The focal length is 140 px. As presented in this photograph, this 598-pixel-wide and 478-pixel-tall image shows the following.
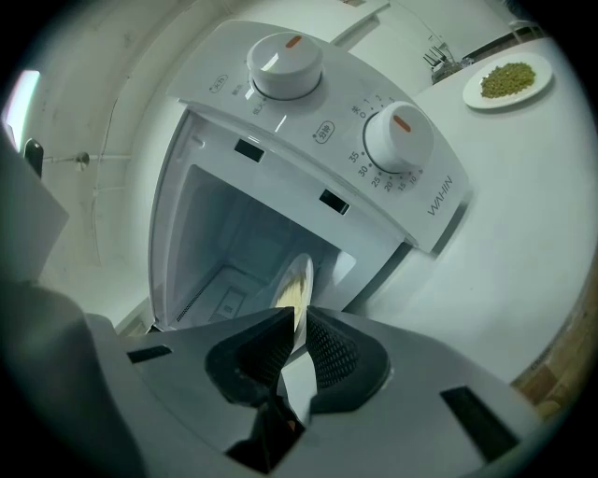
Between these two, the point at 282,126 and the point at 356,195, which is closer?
the point at 282,126

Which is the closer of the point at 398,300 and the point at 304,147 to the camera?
the point at 304,147

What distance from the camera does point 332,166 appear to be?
0.074 m

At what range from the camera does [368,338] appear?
0.058 m

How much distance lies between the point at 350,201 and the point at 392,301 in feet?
0.348

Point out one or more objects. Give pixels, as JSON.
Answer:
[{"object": "plate", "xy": [292, 291]}]

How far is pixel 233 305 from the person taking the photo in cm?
33.6

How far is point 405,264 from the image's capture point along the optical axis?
0.413 feet

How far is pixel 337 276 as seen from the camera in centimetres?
14.5

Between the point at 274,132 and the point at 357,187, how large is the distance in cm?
5.8

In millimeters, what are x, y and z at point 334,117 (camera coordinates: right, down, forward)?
(19, -68, 64)

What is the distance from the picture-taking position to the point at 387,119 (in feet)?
0.164

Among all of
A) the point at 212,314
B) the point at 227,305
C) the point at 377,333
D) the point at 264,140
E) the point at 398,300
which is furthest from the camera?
the point at 227,305

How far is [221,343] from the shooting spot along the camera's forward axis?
0.050 m

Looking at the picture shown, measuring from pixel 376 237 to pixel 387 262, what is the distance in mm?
47

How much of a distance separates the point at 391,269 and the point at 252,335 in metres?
0.148

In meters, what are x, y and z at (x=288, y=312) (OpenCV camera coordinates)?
(-0.009, 0.053, 0.095)

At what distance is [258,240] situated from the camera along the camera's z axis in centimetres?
40.1
